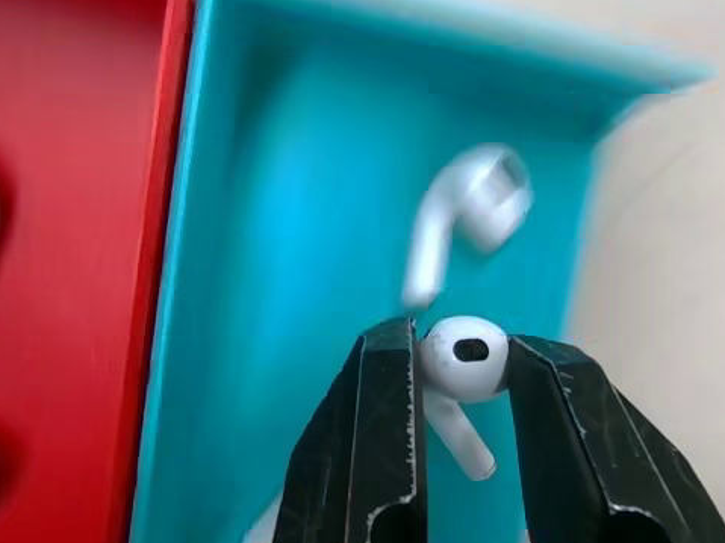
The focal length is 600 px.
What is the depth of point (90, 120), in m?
0.101
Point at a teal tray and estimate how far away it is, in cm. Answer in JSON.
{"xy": [342, 83], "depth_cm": 10.8}
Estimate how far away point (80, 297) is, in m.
0.106
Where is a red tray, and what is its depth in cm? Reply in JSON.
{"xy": [67, 40], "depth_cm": 9.8}
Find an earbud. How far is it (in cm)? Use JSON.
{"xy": [480, 191], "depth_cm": 11.1}
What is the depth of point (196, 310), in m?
0.100
